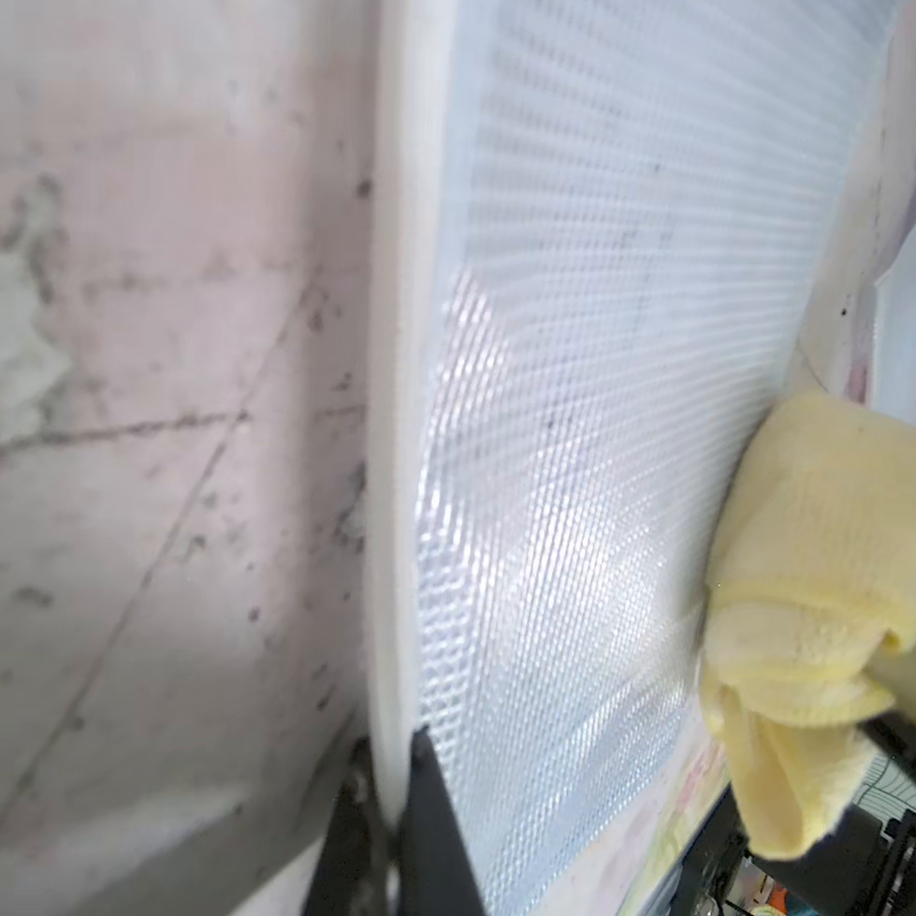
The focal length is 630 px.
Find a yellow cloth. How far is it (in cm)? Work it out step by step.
Location: (843, 530)
Edges: (836, 823), (865, 409)
Size in the image = √((865 - 836)² + (823 - 409)²) = 415 px
Physical size ≈ 10.6 cm
Depth = focal length · physical size / size in the image = 630 · 10.6 / 415 = 16.1 cm
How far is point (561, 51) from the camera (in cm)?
6.8
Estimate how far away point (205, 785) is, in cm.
6.9
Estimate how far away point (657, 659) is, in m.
0.17
